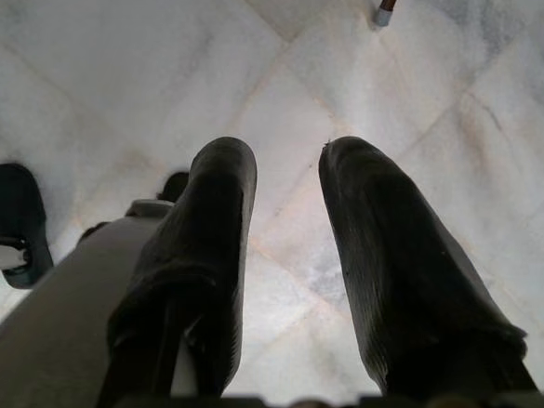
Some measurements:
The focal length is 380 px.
Prompt: From where this photo was taken, how far away is the surface at 287,208?
Response: 64.1 centimetres

Prompt: At what distance from the camera does the surface at 24,101 appear?
Response: 55.6 centimetres

Prompt: Distance from camera to the surface at 349,111: does it exceed 30 centimetres?
Response: Yes

Prompt: Give an estimate of the distance between the surface at 287,208 and the surface at 480,192.
Response: 36.8 centimetres

Prompt: Determine whether the surface at 251,84 is positioned at a distance of less than 20 centimetres from the camera.
Response: No

Prompt: Estimate the camera's range to the surface at 394,59.
Response: 62.1 centimetres

